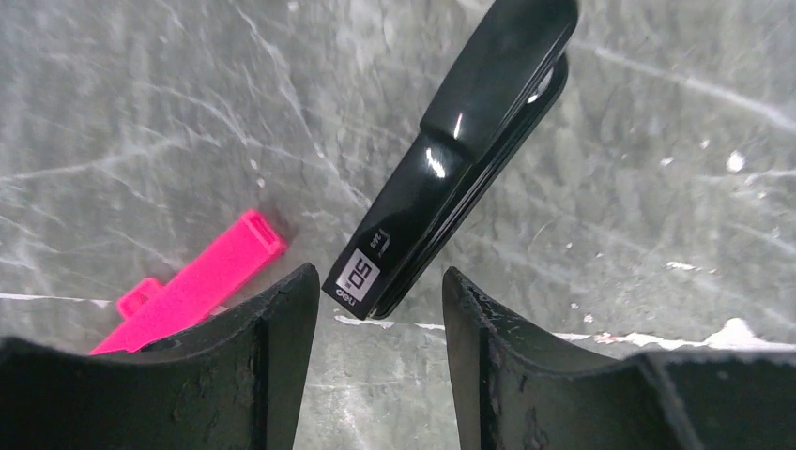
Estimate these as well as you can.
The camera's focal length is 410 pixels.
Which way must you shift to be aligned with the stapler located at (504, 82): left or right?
For the stapler located at (504, 82), it's right.
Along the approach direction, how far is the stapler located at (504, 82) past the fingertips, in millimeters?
39 mm.
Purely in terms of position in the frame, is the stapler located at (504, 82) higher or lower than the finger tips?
In the frame, the stapler located at (504, 82) appears higher than the finger tips.
